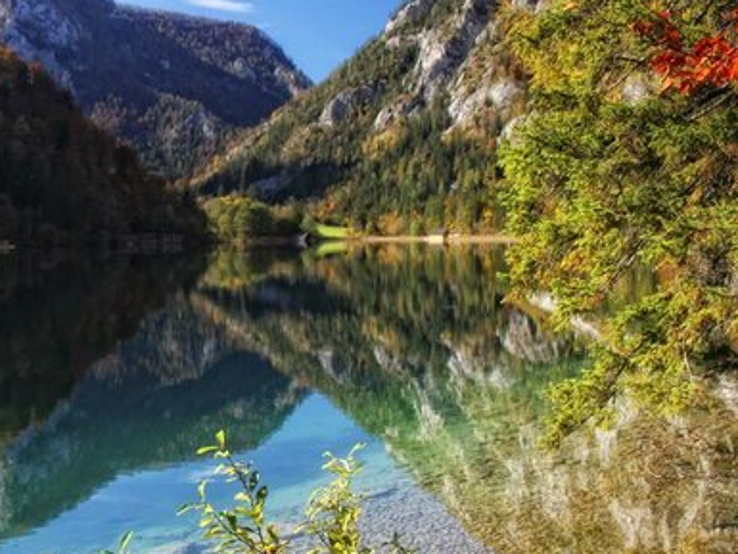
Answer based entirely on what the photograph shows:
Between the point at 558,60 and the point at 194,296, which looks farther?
the point at 194,296

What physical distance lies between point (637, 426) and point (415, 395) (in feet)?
30.5

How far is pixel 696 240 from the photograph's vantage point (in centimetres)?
893

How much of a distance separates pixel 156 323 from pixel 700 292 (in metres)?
39.5

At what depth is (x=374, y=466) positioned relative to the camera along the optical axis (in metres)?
18.4

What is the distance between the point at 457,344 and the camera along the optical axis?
34.2 meters

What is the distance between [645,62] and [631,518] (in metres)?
6.27

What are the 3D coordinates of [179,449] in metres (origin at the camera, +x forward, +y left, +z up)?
(21.49, 4.28, -3.93)

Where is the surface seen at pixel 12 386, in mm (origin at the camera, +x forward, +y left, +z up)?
(28823, 10734, -3265)

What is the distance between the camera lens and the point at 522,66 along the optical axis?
38.8 feet

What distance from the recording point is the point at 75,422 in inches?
955

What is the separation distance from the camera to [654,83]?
9720 mm

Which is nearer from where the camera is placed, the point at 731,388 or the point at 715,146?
the point at 715,146

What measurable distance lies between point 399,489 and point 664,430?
4964 mm

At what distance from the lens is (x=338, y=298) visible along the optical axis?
5937 centimetres

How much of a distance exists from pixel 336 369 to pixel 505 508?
59.8 ft

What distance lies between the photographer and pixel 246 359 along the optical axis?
115 ft

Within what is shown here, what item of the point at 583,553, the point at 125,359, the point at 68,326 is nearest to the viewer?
the point at 583,553

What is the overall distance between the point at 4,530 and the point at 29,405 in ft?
34.9

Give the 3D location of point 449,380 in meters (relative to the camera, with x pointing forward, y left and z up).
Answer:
(26.67, -2.44, -3.02)

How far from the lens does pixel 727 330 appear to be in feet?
30.4

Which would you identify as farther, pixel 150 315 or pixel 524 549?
pixel 150 315

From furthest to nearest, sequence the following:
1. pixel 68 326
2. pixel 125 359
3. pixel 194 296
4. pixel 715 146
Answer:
1. pixel 194 296
2. pixel 68 326
3. pixel 125 359
4. pixel 715 146
